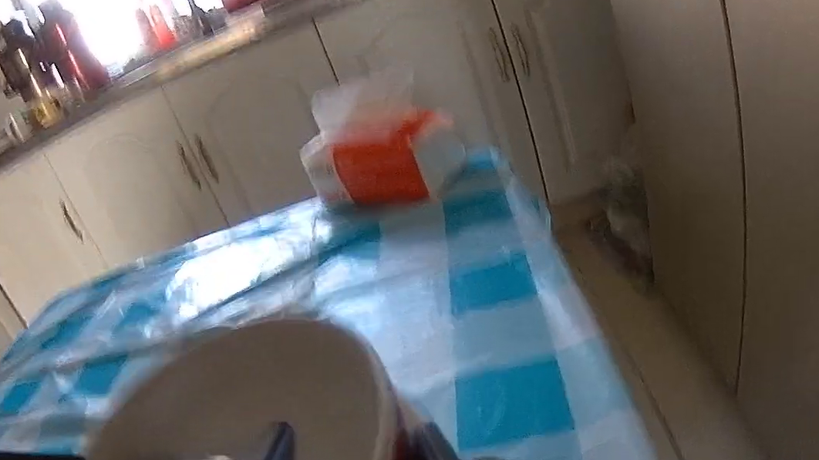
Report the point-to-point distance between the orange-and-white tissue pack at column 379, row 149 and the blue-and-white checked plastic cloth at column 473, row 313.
Roughly 8.4 inches.
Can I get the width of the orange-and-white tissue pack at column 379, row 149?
roughly 5.6 inches
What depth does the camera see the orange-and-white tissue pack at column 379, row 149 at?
About 19.0 inches from the camera.
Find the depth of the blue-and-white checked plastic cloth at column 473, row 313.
Its depth is about 12.9 inches.
